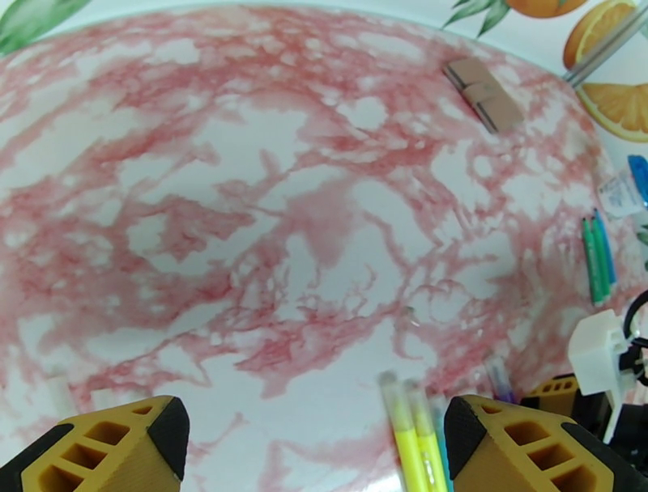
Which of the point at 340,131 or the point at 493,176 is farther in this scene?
the point at 493,176

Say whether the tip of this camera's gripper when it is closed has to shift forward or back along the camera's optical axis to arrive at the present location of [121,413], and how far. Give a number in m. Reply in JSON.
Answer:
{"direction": "back", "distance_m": 0.018}

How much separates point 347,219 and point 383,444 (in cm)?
16.7

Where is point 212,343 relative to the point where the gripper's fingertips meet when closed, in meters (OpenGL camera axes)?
(-0.067, -0.009, -0.112)

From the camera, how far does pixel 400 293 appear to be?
0.815ft

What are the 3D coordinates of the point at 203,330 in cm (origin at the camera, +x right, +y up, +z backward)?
(-7.1, -5.0, -20.3)

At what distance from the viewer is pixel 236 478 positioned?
179 millimetres

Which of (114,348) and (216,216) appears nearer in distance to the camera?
(114,348)

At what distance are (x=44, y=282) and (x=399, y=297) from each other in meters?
0.26

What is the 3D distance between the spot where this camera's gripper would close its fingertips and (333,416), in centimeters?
13.3

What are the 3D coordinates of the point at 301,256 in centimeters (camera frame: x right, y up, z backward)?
(-1.1, -0.4, -23.5)

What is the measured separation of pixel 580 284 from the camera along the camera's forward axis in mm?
323

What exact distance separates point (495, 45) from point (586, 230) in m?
0.36

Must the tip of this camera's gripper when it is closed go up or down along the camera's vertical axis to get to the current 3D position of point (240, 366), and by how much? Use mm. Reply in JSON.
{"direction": "down", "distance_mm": 24}

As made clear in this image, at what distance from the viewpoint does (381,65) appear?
0.32 m

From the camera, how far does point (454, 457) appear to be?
81 millimetres

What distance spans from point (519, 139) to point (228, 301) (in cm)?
38.6

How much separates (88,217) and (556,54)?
0.81m

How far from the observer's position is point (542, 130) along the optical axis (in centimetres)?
39.0

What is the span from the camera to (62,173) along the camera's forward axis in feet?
0.66

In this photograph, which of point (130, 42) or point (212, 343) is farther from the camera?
point (130, 42)

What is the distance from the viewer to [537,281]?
11.73 inches

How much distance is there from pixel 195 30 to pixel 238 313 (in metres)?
0.28

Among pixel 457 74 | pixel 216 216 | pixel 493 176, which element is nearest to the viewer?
pixel 216 216

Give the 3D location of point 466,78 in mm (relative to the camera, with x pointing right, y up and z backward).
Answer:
(179, 205, -341)

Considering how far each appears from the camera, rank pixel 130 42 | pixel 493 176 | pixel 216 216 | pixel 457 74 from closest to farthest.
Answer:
pixel 216 216, pixel 130 42, pixel 493 176, pixel 457 74

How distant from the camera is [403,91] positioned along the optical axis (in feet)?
1.04
